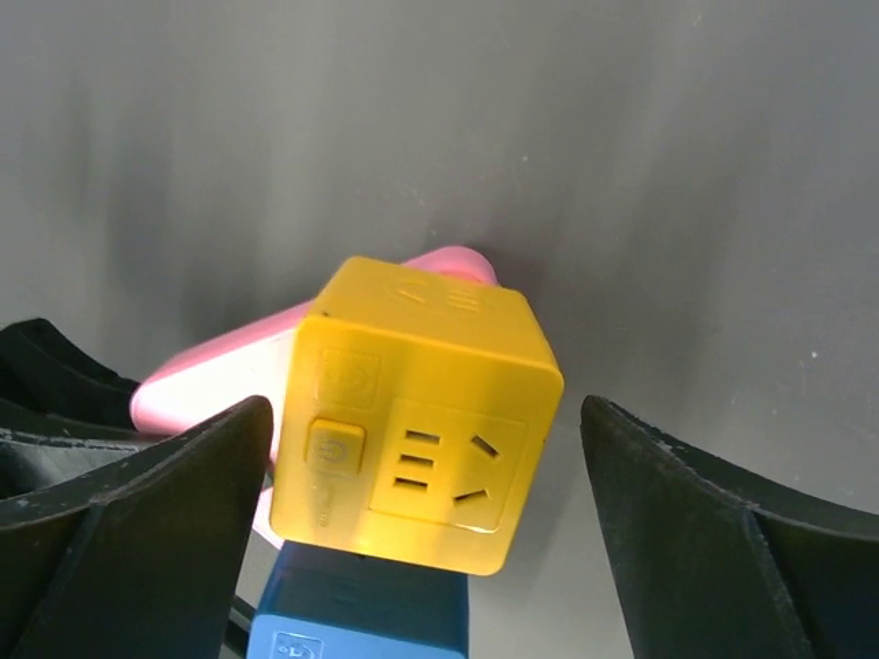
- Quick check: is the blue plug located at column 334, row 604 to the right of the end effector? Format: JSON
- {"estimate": false}
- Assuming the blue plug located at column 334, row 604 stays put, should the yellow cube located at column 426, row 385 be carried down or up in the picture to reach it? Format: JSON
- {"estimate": "down"}
